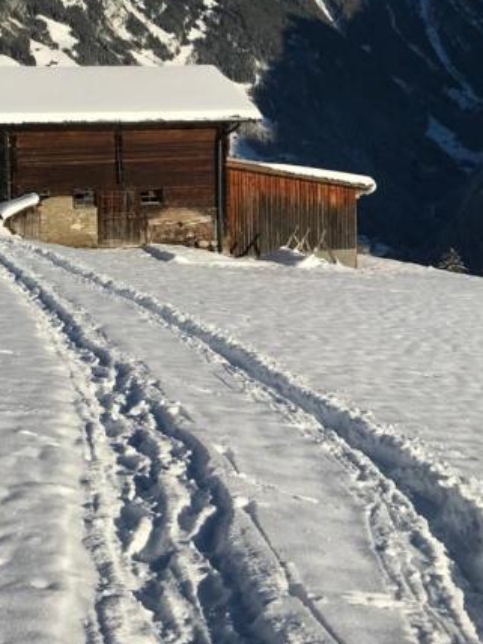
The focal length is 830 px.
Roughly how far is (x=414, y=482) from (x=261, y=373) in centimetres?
363

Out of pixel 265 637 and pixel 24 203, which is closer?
pixel 265 637

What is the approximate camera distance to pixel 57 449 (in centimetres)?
692

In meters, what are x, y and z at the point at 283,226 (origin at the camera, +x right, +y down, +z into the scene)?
(1.43, -3.30, 28.18)

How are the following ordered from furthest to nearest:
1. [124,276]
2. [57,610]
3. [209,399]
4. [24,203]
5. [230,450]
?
[24,203] → [124,276] → [209,399] → [230,450] → [57,610]

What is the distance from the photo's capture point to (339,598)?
4.99 metres

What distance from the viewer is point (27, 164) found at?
26.2 meters

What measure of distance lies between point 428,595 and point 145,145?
76.7ft

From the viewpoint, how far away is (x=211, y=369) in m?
10.4

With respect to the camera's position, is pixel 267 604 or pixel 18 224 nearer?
pixel 267 604

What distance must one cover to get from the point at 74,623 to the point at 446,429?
531 cm

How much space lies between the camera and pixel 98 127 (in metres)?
26.5

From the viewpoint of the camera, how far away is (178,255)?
24371 millimetres

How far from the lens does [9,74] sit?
2909 centimetres

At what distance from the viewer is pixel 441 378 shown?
11639 mm

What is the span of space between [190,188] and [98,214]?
126 inches

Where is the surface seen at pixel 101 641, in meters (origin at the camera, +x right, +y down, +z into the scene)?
(-0.70, 1.57, 4.39)

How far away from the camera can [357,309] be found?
58.3 feet

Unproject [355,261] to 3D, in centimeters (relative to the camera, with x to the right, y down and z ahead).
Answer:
(385, -212, 2821)

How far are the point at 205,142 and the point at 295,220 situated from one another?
4049 mm

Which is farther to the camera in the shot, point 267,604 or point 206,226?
point 206,226

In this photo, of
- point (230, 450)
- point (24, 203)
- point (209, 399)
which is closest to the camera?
point (230, 450)

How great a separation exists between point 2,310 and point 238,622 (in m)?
8.80
